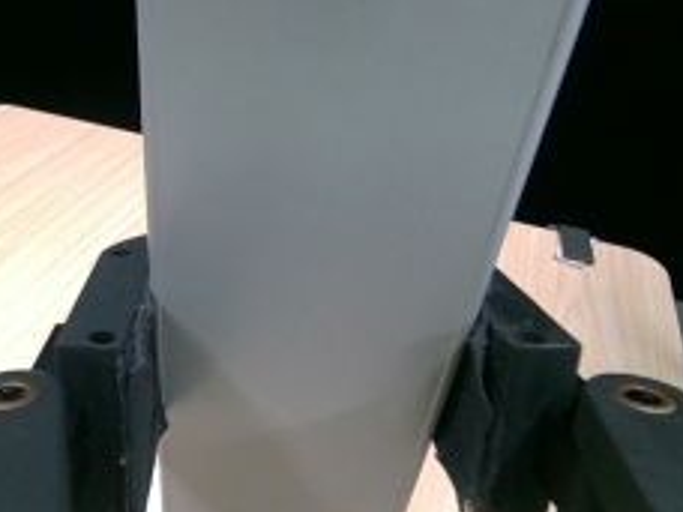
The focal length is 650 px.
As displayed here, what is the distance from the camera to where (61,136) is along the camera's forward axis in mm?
548

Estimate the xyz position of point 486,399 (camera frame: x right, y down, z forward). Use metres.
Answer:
(0.018, 0.018, 0.084)

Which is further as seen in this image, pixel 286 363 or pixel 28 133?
pixel 28 133

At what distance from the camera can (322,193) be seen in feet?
0.240

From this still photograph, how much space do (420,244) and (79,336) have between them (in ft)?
0.134

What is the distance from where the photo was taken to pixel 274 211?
0.074 meters

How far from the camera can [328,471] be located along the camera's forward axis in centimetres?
9.8

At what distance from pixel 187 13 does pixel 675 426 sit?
0.064m

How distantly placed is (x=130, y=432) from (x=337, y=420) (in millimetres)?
30

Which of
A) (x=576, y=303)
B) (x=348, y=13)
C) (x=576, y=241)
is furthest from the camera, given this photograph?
(x=576, y=241)

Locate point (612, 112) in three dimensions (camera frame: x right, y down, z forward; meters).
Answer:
(0.339, -0.183, 0.894)

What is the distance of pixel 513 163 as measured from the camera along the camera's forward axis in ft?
0.237

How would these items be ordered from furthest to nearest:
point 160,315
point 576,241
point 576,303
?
point 576,241, point 576,303, point 160,315

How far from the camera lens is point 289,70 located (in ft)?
0.214

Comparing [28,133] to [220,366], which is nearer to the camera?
[220,366]

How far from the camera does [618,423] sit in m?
0.071

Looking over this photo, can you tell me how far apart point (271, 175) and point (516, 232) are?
46.0 centimetres

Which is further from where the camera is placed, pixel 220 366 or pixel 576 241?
pixel 576 241

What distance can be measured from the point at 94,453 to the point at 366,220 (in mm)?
42

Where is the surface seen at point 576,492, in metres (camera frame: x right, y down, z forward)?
(0.026, 0.026, 0.077)

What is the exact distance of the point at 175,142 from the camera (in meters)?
0.070

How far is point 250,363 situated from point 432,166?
0.036 meters

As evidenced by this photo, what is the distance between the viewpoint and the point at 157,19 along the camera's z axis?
6.3 centimetres
